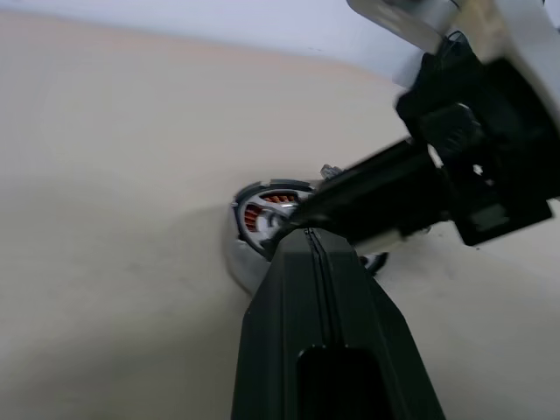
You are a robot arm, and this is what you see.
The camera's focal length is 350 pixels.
Depth reading at the motor housing at (262, 210)?
Answer: 19.0 centimeters.
Tell which is farther away: point (464, 206) or point (523, 57).
Answer: Point (464, 206).
What margin of depth does point (166, 278) have over point (472, 100)?
Answer: 6.2 centimeters.
Which is at a greater distance from the camera, point (511, 87) or point (366, 66)?
Answer: Point (366, 66).
